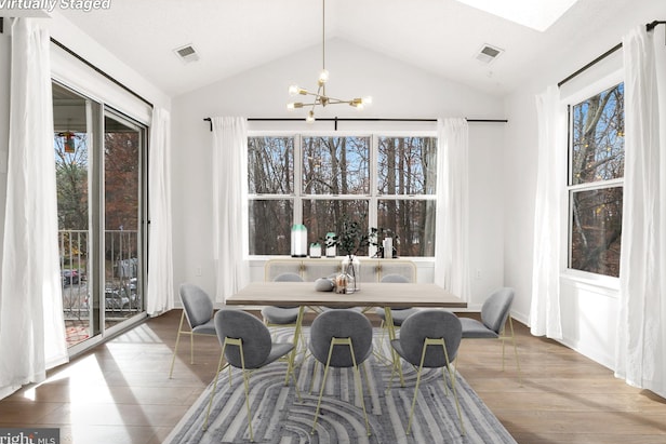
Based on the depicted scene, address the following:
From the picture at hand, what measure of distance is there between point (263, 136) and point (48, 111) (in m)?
3.00

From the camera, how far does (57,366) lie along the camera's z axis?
354 centimetres

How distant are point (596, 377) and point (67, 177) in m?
4.95

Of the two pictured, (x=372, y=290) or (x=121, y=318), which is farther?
(x=121, y=318)

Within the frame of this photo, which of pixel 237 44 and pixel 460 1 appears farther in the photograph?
pixel 237 44

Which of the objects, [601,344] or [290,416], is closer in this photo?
[290,416]

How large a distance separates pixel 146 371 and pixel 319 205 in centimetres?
316

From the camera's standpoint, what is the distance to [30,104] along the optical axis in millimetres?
3020

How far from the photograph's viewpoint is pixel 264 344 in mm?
2420

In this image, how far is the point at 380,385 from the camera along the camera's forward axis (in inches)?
124

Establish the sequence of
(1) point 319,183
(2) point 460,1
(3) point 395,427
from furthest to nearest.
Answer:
1. (1) point 319,183
2. (2) point 460,1
3. (3) point 395,427

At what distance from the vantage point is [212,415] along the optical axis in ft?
8.64

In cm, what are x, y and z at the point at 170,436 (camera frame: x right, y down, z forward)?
(-91, 120, 238)

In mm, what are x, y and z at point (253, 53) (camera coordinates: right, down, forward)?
(-1001, -2124, 5378)

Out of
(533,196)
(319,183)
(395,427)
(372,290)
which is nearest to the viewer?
(395,427)

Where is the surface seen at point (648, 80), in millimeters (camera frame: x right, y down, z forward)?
(2248, -1011, 3063)

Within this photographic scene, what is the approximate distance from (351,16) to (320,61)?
0.88m

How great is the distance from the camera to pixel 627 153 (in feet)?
10.6

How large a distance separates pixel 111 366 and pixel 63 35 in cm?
282

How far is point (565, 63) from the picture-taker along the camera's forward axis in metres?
4.40

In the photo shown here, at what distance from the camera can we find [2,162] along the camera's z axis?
2.95 meters

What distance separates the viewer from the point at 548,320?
14.1 ft

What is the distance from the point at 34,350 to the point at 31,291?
42cm
